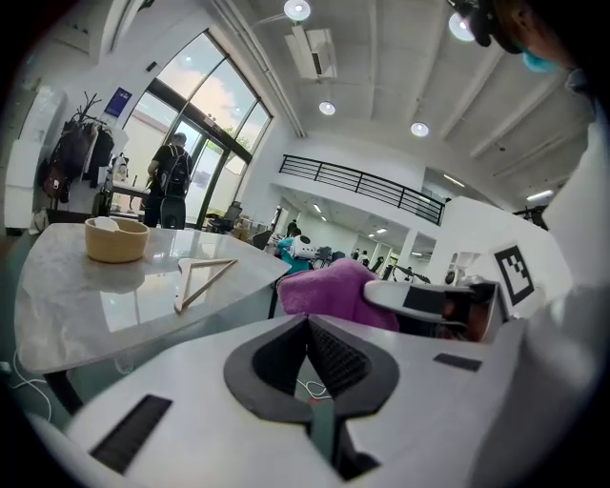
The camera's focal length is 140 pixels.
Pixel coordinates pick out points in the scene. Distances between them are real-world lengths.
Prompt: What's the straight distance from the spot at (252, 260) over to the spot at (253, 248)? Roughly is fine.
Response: 0.3 m.

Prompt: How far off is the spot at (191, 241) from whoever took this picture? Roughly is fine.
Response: 0.6 m.

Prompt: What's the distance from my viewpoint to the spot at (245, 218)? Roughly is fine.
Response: 4.3 m.

